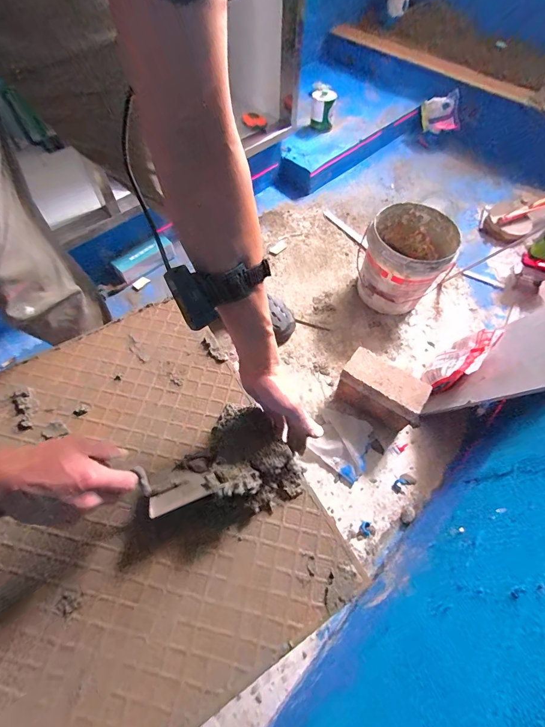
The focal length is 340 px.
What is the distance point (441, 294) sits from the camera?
3.584ft

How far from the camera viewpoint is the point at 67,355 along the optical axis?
1.909 ft

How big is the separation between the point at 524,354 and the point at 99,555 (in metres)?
0.914

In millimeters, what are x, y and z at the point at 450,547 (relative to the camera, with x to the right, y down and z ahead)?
(270, 279, 513)

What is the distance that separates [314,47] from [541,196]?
1256 mm

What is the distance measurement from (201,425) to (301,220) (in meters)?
1.026

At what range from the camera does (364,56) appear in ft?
5.044

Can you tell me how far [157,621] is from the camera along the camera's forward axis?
1.352 ft

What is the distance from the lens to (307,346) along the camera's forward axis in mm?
1001

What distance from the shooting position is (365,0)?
1.597 meters

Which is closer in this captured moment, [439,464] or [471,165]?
[439,464]

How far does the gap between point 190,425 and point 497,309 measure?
3.460 feet

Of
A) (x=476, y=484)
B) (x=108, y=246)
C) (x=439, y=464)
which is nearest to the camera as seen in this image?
(x=476, y=484)

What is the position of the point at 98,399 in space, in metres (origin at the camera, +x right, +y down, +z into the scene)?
(-0.281, 0.058, 0.542)

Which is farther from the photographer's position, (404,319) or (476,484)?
(404,319)

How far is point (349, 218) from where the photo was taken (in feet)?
4.273

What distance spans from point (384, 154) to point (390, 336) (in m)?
0.965

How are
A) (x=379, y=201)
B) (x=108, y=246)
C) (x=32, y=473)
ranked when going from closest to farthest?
(x=32, y=473), (x=108, y=246), (x=379, y=201)

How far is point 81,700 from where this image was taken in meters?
0.379

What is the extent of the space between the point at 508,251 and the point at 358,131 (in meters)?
0.769

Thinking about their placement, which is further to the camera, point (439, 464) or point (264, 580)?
point (439, 464)

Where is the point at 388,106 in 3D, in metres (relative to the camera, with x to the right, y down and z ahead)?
(0.519, -1.151, 1.480)

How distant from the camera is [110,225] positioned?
0.921m
